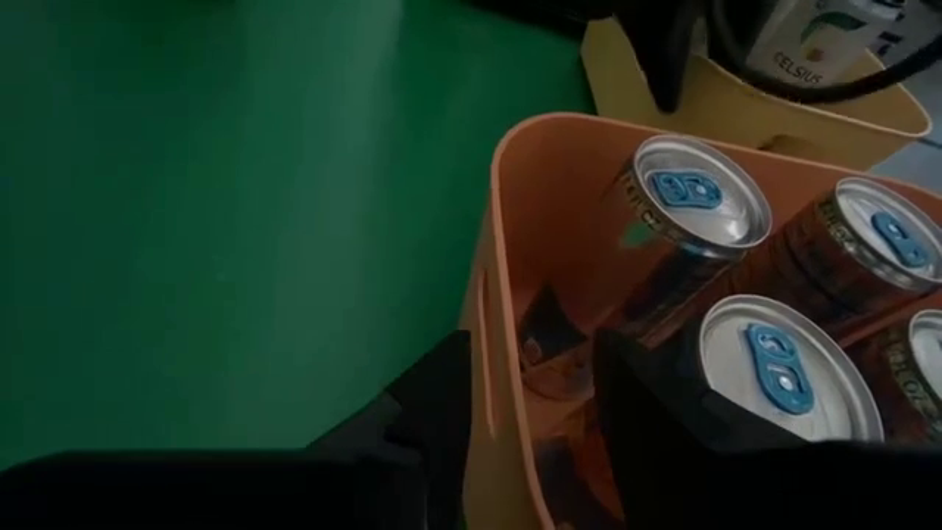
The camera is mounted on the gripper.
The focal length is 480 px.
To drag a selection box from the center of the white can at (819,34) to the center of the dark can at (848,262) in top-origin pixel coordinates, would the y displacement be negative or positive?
positive
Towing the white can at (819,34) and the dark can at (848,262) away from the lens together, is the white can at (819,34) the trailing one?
no
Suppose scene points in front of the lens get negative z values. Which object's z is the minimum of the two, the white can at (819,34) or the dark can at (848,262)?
the white can
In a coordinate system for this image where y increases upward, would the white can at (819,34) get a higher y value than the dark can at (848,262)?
yes
